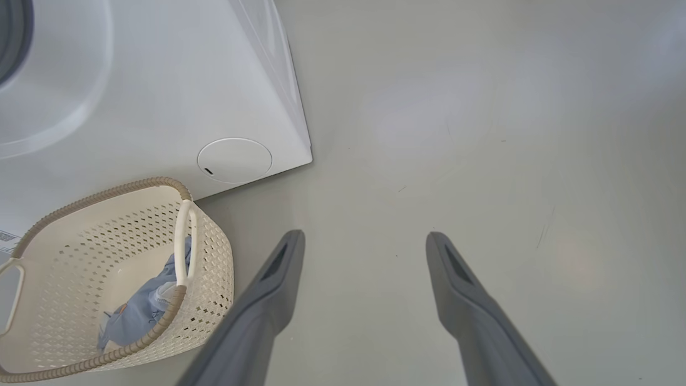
1. camera to the point at x=149, y=18 distance pls
approximately 27.0 cm
2. How far into the scene is the grey door gasket @ x=14, y=33, counting from the camera?
approximately 26.8 cm
3. how far away is the cream basket @ x=205, y=266 from the camera in this shot
approximately 37.1 cm
4. How far would I have to move to get from the cream basket @ x=205, y=266 to the point at x=226, y=292 in a straight line?
approximately 6.2 cm
5. Please verify whether the lens is less than 10 cm from the white washing machine @ x=161, y=57.
no
6. Say the depth of the point at x=648, y=267.
approximately 33.1 cm
7. Estimate the distance that separates the grey door gasket @ x=14, y=33 and the white washing machine @ x=161, y=57.
approximately 12.5 cm
8. Is the gap between the camera and the point at x=493, y=3 smaller than 40 cm?
no
